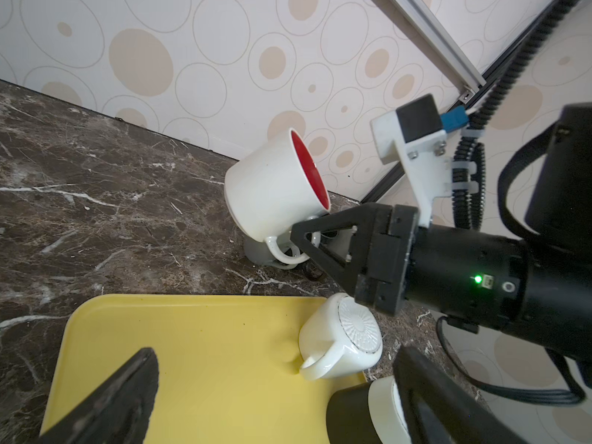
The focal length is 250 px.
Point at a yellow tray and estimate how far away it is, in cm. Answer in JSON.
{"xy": [234, 393], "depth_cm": 28.3}
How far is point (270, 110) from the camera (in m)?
0.593
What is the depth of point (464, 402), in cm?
6.5
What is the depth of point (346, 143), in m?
0.723
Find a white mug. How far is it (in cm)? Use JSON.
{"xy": [340, 335], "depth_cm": 30.6}
